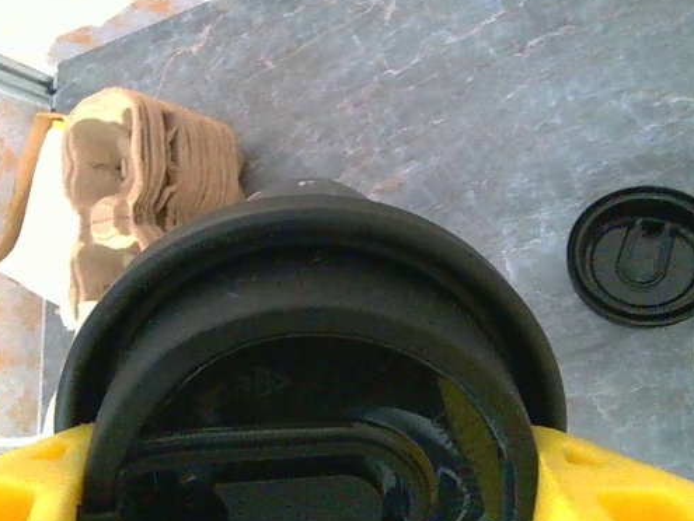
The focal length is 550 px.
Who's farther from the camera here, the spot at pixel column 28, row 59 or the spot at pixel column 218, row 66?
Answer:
the spot at pixel column 28, row 59
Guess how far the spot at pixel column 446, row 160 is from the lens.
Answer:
approximately 46.6cm
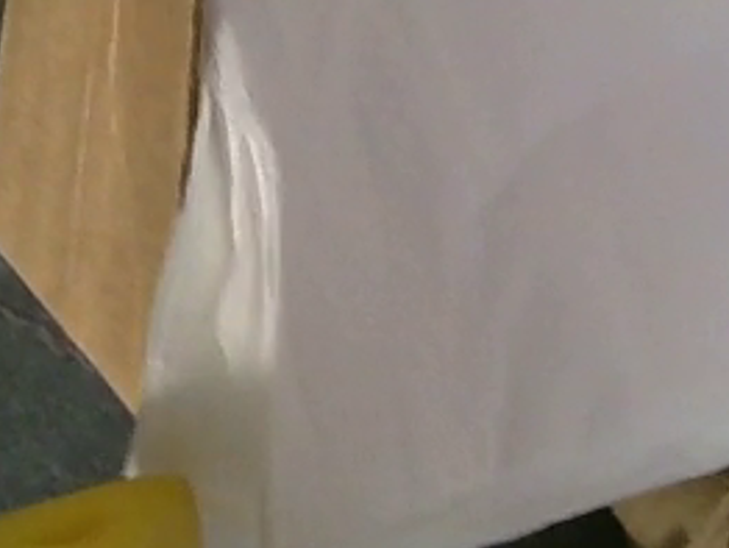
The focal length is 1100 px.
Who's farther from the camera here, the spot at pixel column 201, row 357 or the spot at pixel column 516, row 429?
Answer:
the spot at pixel column 516, row 429
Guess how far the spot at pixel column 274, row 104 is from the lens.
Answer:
approximately 9.3cm
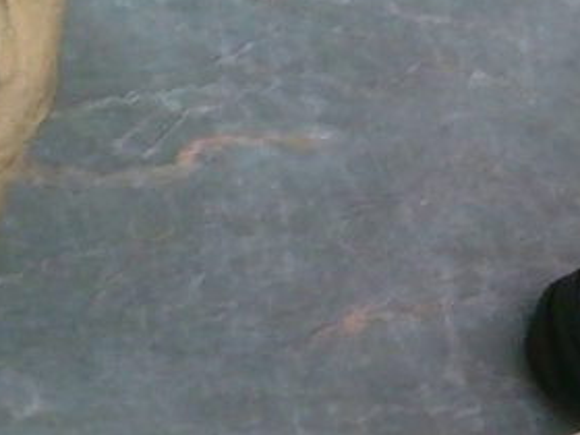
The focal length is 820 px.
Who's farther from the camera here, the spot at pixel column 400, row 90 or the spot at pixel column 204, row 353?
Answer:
the spot at pixel column 400, row 90
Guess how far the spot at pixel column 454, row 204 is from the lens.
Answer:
approximately 47.6cm
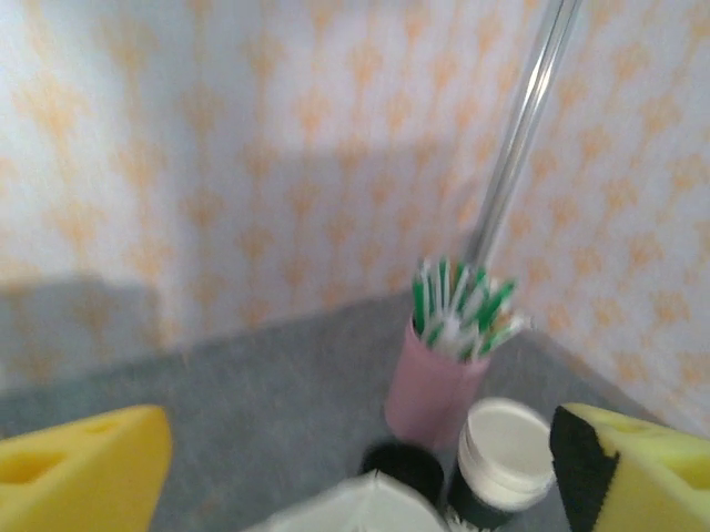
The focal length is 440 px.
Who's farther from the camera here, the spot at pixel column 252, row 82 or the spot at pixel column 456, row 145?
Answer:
the spot at pixel column 456, row 145
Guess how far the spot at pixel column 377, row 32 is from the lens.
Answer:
approximately 56.2cm
